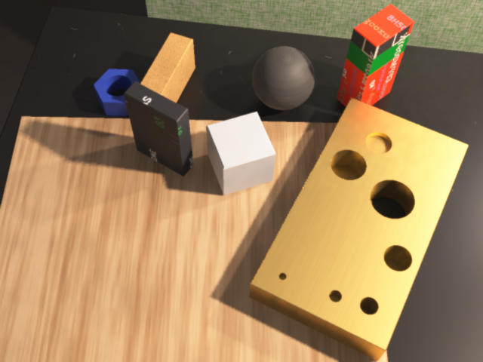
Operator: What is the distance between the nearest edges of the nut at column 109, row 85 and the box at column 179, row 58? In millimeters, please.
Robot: 7
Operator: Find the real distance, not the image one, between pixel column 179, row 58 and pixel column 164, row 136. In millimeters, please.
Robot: 92
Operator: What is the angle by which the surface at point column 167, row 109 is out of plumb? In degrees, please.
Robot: 90
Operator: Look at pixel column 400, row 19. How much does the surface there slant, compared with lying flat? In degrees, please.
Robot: 0
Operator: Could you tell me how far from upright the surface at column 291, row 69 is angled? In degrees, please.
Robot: 66
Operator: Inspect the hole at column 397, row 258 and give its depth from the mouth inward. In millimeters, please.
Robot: 26
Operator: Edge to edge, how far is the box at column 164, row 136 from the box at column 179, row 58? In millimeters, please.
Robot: 21
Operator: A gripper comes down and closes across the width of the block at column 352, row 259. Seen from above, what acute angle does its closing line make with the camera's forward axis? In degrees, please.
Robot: 63
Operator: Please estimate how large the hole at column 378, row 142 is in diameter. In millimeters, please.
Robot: 22
